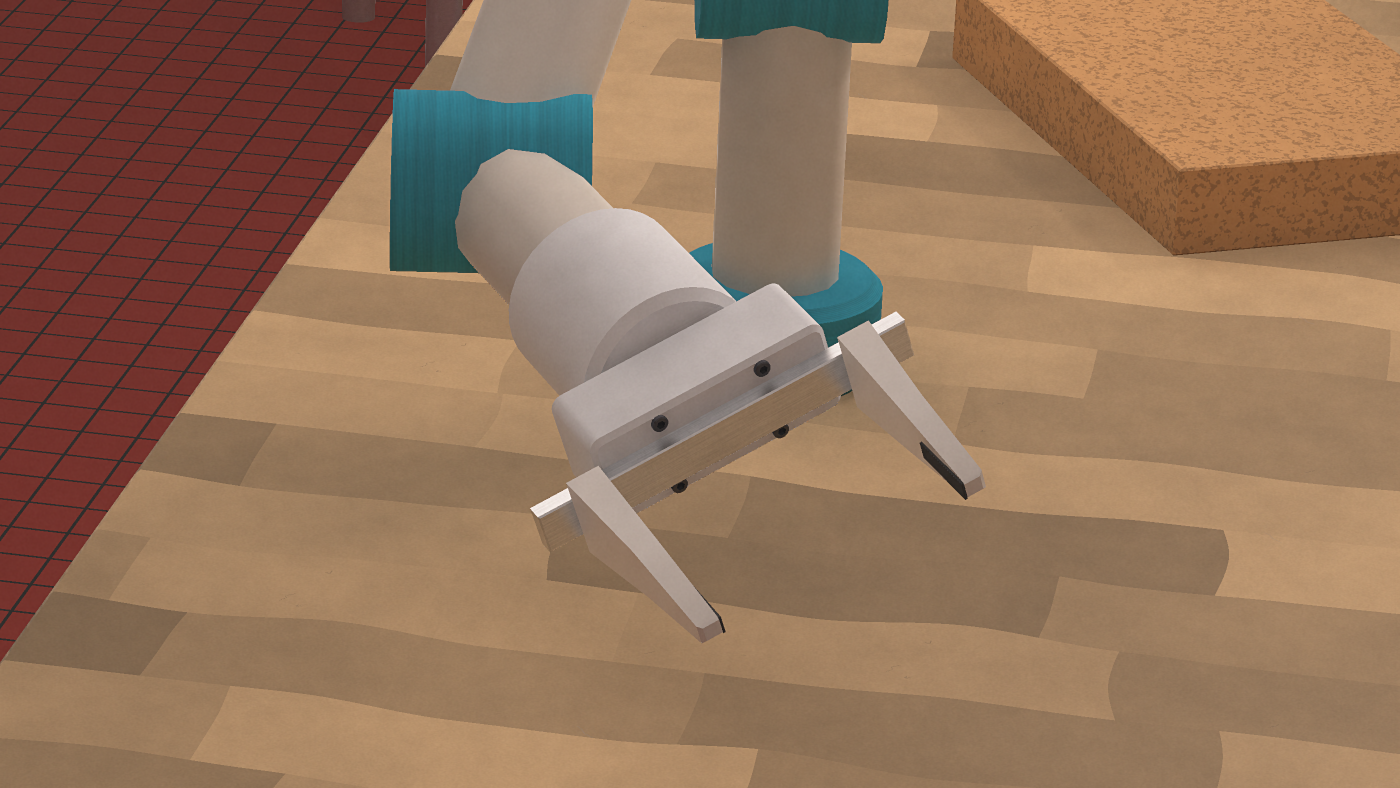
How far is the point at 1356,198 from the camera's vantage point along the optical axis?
172.5cm

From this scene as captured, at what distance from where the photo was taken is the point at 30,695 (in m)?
1.352

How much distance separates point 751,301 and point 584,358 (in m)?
0.051

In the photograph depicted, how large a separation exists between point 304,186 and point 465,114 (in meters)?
2.155

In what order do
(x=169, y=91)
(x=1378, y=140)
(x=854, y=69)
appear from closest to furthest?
(x=1378, y=140), (x=854, y=69), (x=169, y=91)

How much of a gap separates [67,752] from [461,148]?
228 mm

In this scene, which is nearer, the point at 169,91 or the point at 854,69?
the point at 854,69

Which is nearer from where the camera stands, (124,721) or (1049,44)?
(124,721)

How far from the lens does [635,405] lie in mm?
1319

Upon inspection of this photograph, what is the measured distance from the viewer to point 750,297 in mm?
1344

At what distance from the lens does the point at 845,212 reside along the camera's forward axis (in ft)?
5.697

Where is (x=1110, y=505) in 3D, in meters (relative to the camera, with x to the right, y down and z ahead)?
(0.133, 0.036, 1.505)

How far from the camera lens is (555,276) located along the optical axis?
4.458ft

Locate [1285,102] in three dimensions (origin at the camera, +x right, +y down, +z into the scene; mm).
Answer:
(223, -111, 1767)

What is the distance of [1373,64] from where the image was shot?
1.812 meters

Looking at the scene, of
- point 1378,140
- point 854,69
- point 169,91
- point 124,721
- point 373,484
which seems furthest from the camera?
point 169,91

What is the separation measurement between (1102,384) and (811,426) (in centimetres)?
11.1

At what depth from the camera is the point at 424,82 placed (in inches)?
72.77

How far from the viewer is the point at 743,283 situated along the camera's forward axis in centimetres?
156.6

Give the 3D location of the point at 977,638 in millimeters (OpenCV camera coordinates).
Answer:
(84, 74, 1412)

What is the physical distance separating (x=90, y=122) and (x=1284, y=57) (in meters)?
1.991

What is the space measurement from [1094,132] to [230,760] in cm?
56.7
